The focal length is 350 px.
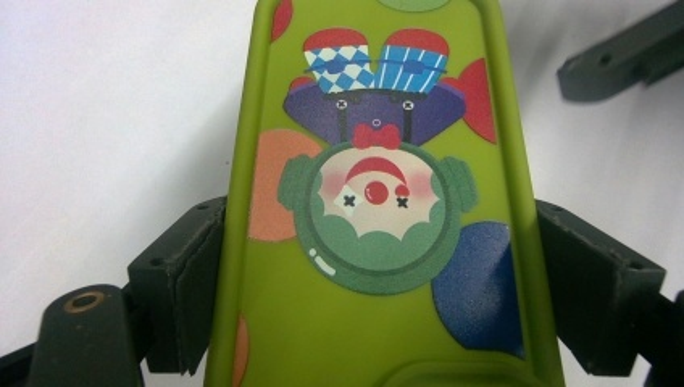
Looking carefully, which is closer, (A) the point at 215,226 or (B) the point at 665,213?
(A) the point at 215,226

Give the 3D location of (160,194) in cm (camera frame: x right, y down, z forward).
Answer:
(-8.7, 0.1, 16.7)

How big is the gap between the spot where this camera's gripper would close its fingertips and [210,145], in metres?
0.10

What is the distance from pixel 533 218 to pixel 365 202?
3.4 cm

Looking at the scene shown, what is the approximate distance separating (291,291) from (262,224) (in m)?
0.01

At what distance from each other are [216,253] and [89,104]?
0.17 metres

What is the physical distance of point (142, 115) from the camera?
0.595 feet

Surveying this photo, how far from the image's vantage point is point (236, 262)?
6.8 centimetres

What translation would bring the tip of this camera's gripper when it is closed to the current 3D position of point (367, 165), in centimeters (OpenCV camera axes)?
(-0.5, -1.3, -3.8)

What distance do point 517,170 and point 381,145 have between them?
29 millimetres

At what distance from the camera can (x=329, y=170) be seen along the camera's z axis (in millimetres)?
75

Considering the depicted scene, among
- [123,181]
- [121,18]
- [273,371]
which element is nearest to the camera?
[273,371]

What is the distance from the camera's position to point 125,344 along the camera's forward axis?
0.04 metres

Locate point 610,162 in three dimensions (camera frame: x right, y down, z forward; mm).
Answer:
(148, -17, 190)

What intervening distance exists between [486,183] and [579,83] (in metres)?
0.06

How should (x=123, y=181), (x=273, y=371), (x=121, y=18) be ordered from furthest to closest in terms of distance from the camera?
(x=121, y=18) > (x=123, y=181) > (x=273, y=371)

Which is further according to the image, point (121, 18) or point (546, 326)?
point (121, 18)

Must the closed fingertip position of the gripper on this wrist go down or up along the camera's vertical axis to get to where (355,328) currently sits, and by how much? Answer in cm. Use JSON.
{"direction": "down", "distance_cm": 1.9}

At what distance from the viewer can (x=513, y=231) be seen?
7.0 centimetres

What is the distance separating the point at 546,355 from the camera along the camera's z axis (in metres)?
0.06

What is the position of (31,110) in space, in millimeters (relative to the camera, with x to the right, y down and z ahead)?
(-159, -42, 178)

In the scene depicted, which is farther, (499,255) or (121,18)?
(121,18)

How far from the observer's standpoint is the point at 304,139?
3.04 inches

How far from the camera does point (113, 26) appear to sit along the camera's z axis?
0.20 meters

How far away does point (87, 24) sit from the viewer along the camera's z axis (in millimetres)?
199

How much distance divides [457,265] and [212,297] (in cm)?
4.8

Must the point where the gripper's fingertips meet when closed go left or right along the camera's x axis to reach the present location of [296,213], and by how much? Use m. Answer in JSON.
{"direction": "left", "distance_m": 0.020}
